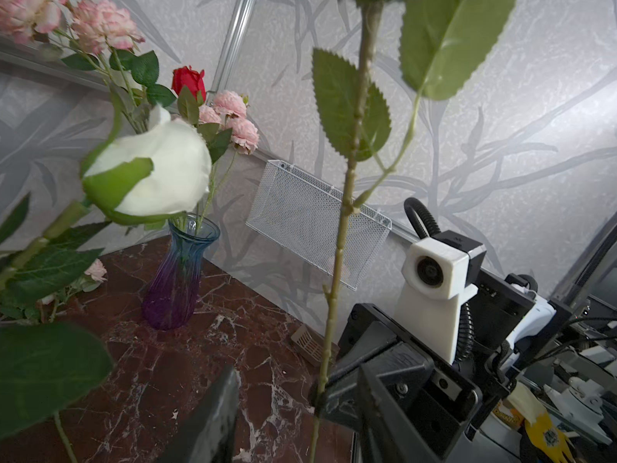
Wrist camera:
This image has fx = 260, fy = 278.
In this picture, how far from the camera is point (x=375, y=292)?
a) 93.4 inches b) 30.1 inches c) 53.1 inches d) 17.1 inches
b)

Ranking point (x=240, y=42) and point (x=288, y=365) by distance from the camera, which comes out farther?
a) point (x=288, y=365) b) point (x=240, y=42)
b)

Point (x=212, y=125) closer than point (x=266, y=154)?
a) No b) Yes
b)

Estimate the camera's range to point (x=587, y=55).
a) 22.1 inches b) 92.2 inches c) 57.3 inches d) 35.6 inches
a)

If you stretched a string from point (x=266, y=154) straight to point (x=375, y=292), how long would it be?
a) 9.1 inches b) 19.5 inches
b)

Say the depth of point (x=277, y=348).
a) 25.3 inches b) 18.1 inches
a)

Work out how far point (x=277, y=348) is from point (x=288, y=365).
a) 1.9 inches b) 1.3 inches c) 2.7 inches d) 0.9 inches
a)

